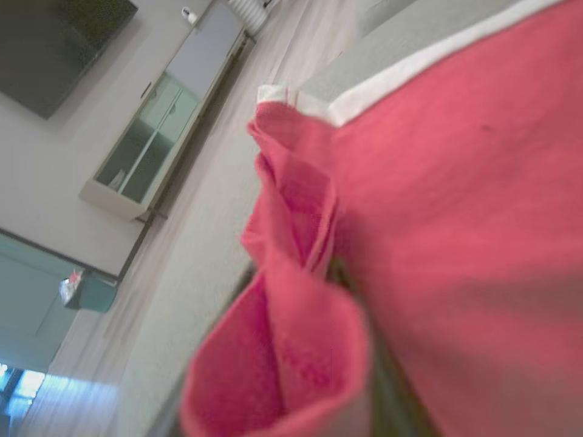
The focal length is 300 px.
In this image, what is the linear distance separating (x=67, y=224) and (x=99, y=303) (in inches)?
21.82

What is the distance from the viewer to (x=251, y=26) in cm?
307.2

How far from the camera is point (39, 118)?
6.287 feet

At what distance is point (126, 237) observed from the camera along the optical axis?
212.8cm

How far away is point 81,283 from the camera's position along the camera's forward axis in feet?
5.707

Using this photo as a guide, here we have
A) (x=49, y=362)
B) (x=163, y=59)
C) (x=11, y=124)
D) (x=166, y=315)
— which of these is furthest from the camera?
(x=163, y=59)

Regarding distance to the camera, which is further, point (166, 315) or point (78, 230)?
point (78, 230)

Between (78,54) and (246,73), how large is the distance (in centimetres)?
117.3

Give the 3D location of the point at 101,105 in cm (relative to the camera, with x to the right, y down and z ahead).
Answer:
(-136.0, -81.1, 218.7)

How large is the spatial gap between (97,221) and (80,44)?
1226 mm

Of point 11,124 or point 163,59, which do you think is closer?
point 11,124

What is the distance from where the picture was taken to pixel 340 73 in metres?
0.302

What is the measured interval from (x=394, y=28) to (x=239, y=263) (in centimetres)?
24.7

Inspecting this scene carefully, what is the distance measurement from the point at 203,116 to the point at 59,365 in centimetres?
232.3

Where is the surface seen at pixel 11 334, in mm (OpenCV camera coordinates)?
(-1966, 807, 1975)

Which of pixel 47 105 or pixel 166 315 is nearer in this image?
pixel 166 315

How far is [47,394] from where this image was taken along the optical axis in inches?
76.88

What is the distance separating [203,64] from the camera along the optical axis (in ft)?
8.094

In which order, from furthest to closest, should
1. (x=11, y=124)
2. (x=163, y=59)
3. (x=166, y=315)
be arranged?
1. (x=163, y=59)
2. (x=11, y=124)
3. (x=166, y=315)

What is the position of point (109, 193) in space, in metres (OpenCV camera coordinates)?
(-1.149, -0.154, 1.899)

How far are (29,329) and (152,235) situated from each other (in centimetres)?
114.7

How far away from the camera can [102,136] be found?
7.050 ft

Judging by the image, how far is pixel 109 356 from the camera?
59.69 inches
